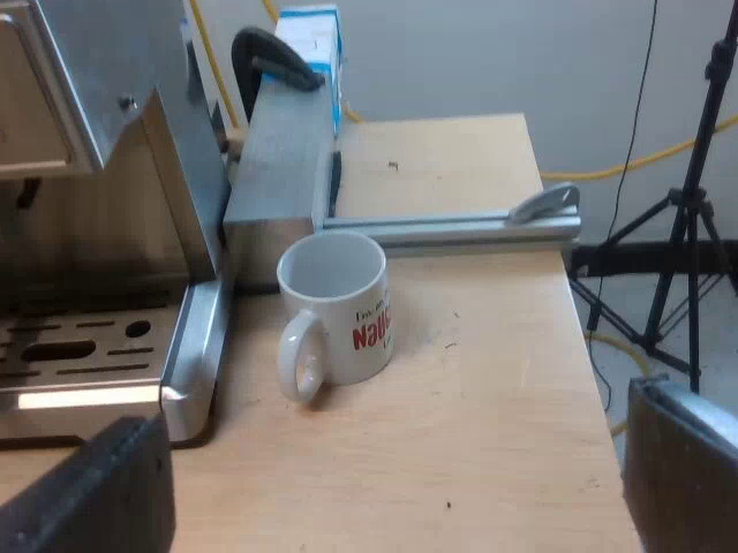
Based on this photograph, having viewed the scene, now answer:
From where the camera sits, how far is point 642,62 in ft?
4.48

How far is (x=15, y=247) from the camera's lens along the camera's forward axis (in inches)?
22.13

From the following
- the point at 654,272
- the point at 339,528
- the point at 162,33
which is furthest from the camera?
the point at 654,272

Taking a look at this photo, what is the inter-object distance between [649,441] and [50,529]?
0.08 meters

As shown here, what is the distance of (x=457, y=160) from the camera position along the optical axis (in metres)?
0.79

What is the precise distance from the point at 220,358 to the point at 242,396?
0.160ft

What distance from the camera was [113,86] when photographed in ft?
1.37

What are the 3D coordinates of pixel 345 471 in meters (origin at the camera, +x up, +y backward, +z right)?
(-0.128, -0.494, -0.024)

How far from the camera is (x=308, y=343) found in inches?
20.27

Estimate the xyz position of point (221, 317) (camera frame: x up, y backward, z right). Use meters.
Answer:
(-0.023, -0.569, -0.127)

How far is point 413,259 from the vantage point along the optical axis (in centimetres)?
66.3

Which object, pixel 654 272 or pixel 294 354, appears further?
pixel 654 272

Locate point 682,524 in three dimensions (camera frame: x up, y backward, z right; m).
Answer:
(-0.031, -0.095, 0.040)

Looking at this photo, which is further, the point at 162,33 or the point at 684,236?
the point at 684,236

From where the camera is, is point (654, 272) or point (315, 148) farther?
point (654, 272)

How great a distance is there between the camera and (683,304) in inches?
58.98

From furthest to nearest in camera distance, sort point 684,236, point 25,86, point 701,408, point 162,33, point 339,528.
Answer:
point 684,236 > point 162,33 > point 339,528 > point 25,86 > point 701,408

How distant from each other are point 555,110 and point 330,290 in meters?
1.02

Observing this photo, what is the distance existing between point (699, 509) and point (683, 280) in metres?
1.58

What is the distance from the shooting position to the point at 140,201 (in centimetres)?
53.9

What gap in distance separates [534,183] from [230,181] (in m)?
0.32

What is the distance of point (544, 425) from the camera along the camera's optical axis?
1.678 ft

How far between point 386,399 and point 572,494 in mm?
150
